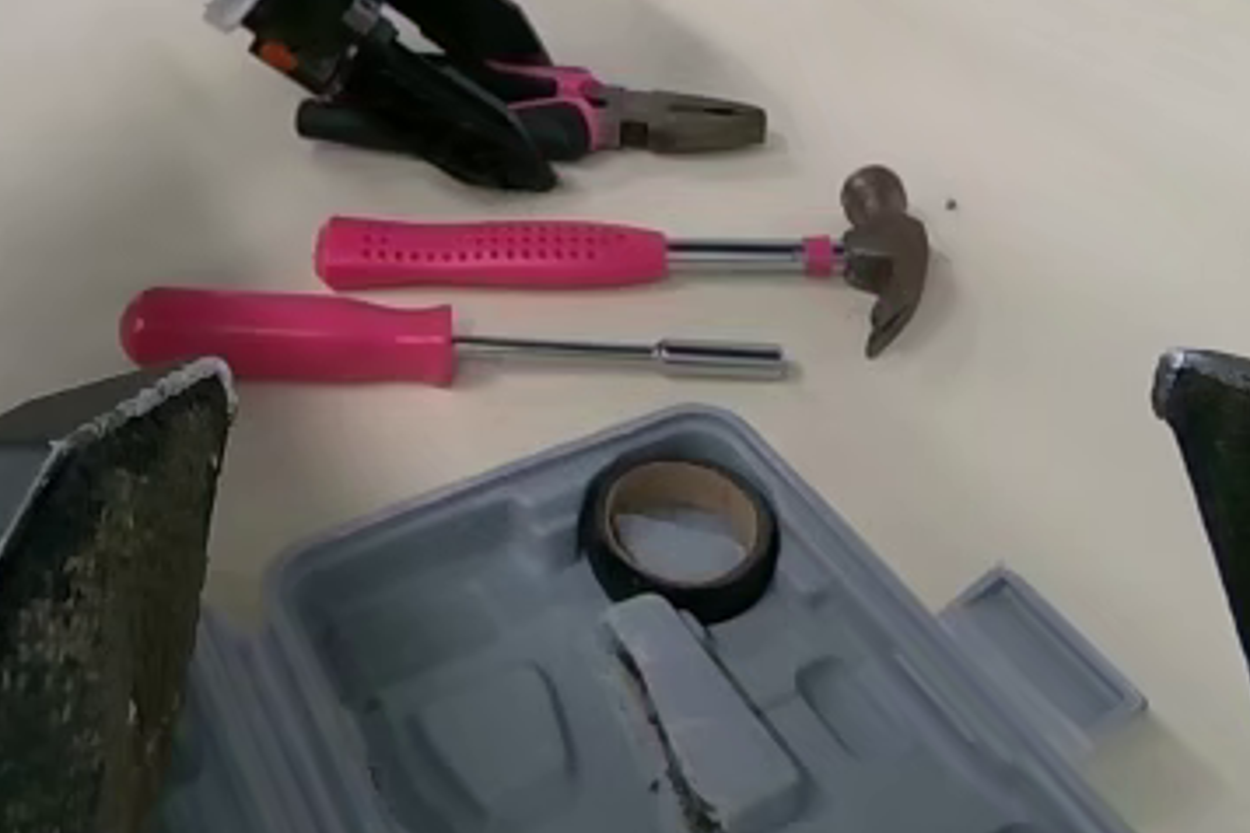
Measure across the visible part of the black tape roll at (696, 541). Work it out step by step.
True span ≈ 4.3 cm
Opposite edges: (581, 510), (774, 562)
Span in pixels = √((774 − 581)² + (562 − 510)²) = 200 px
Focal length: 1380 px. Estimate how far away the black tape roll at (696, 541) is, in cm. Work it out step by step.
Distance from the camera = focal length × true span / span in pixels = 1380 × 4.3 / 200 = 29.7 cm
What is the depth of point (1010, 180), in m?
0.45
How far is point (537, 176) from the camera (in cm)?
43.6
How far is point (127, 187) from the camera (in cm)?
43.6
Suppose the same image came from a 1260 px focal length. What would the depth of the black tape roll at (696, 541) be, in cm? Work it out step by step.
Distance from the camera = focal length × true span / span in pixels = 1260 × 4.3 / 200 = 27.1 cm
